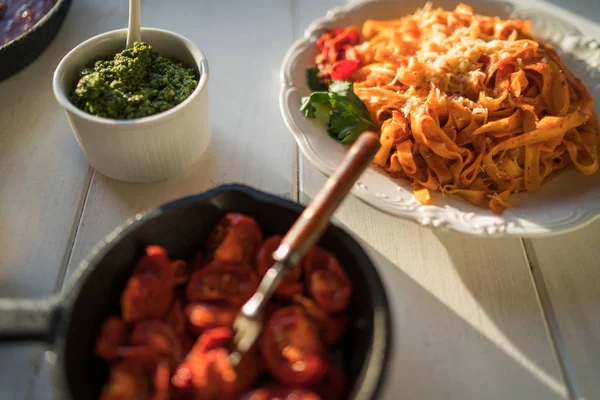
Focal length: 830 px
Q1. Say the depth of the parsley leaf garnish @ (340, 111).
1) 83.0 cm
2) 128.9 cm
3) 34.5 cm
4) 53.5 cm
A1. 4) 53.5 cm

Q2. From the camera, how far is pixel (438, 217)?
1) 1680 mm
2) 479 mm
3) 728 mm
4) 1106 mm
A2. 2) 479 mm

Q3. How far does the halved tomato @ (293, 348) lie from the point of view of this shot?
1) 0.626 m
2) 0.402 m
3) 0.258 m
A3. 2) 0.402 m

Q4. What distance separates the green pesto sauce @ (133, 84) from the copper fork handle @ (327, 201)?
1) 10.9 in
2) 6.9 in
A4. 2) 6.9 in

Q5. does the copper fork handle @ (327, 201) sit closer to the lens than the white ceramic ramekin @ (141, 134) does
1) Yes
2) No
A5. 1) Yes

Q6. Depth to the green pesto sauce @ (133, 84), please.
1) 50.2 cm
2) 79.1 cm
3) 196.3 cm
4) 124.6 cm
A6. 1) 50.2 cm

